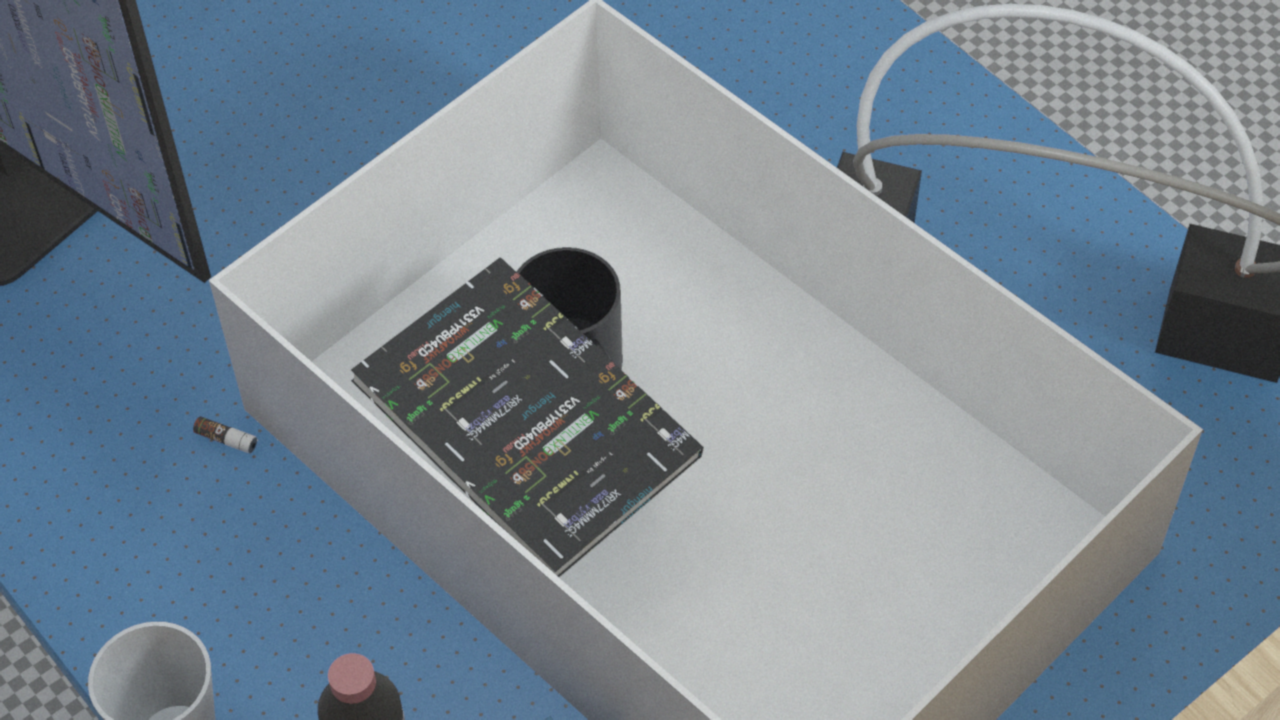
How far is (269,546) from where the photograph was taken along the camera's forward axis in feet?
5.655

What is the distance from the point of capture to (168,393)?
1.807 m

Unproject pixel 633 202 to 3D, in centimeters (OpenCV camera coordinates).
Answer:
(-0.5, -13.3, 191.1)

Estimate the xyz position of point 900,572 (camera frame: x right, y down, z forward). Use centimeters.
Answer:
(19.6, 16.0, 170.1)

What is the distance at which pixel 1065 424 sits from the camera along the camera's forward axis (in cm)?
168.9

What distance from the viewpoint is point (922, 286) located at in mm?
1718

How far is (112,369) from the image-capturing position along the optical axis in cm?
182.1

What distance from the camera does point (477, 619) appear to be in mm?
1684

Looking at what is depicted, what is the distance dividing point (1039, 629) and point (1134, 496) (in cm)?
11.4

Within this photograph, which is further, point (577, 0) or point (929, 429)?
point (577, 0)

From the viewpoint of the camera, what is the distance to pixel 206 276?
1.771 metres

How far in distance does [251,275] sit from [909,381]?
524mm

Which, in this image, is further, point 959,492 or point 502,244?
point 502,244

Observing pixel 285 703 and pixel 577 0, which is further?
pixel 577 0

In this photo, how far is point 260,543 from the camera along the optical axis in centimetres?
172.5

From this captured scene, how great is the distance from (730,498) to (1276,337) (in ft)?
1.452

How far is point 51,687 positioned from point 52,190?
0.979 meters
